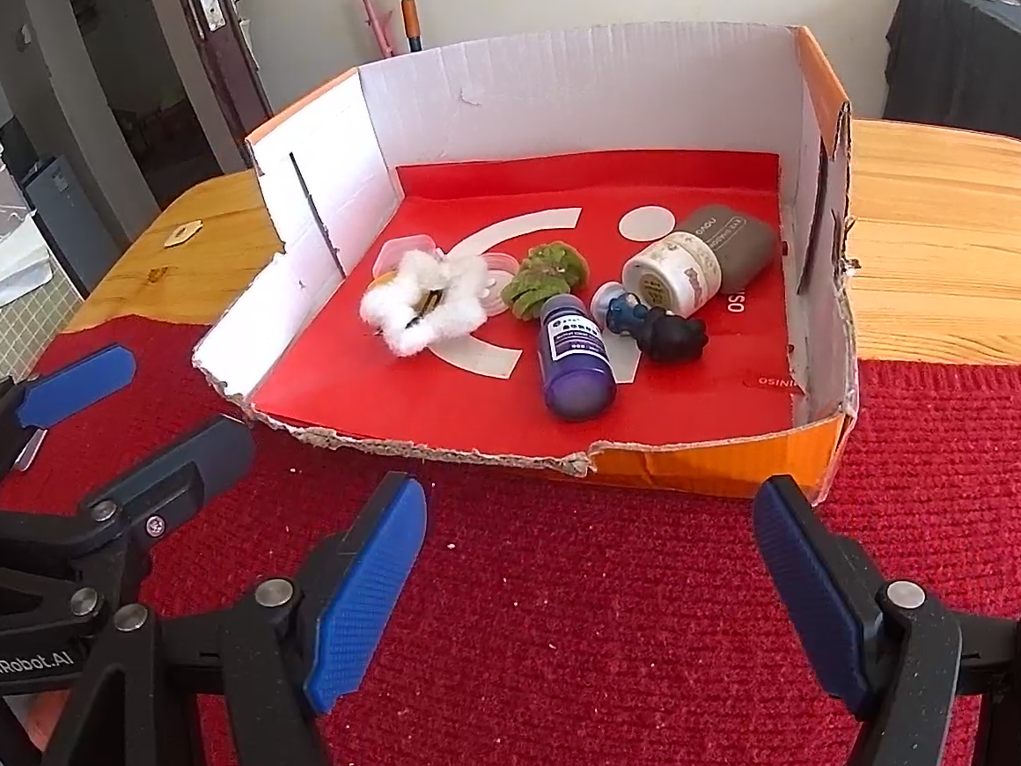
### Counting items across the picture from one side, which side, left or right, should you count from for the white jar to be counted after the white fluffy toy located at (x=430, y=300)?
left

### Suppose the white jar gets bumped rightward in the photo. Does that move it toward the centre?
no

